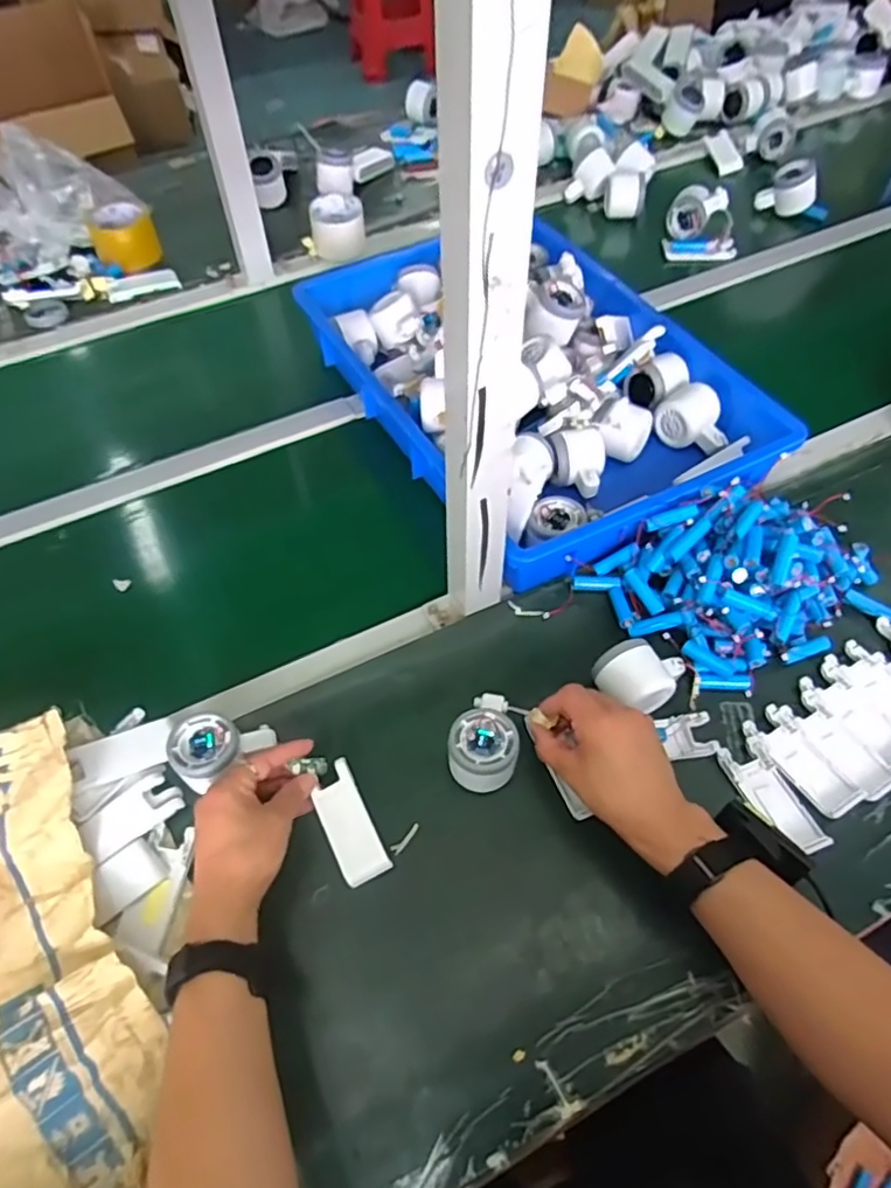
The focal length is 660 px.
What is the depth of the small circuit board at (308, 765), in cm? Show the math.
Edges: (288, 766), (328, 767)
Physical size ≈ 3.4 cm
Size in the image = √((328 - 288)² + (767 - 766)²) = 40 px
Distance = focal length × physical size / size in the image = 660 × 3.4 / 40 = 56.1 cm
